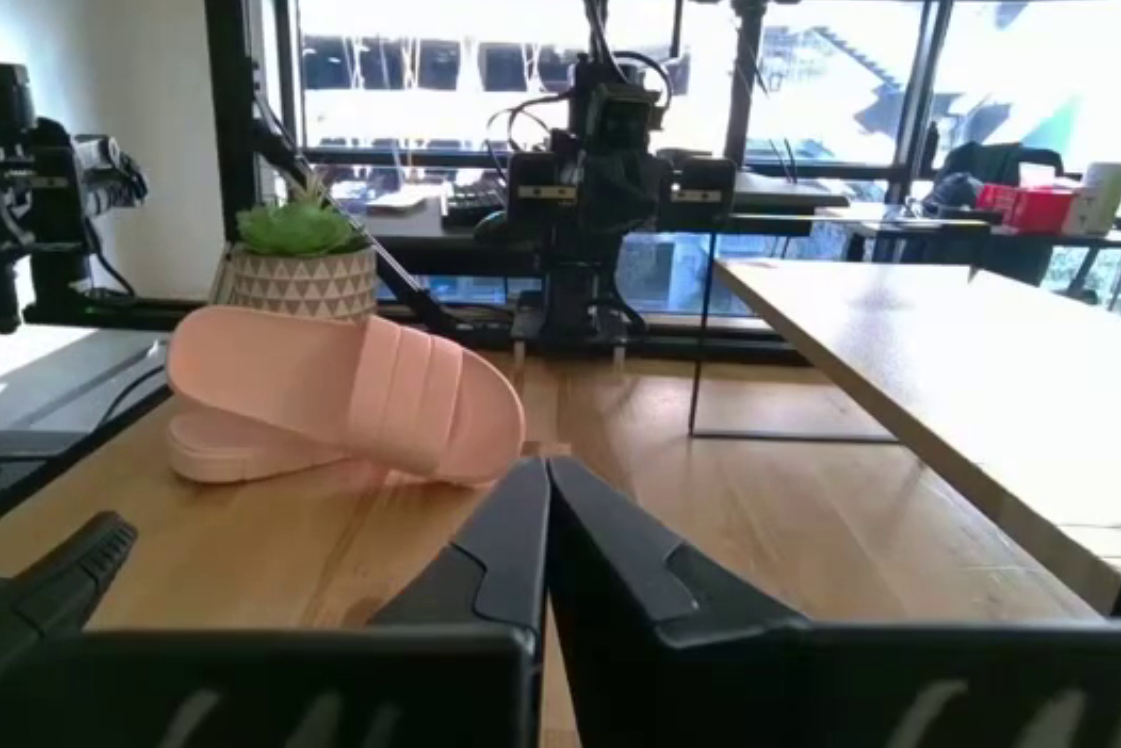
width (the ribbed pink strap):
0.067m
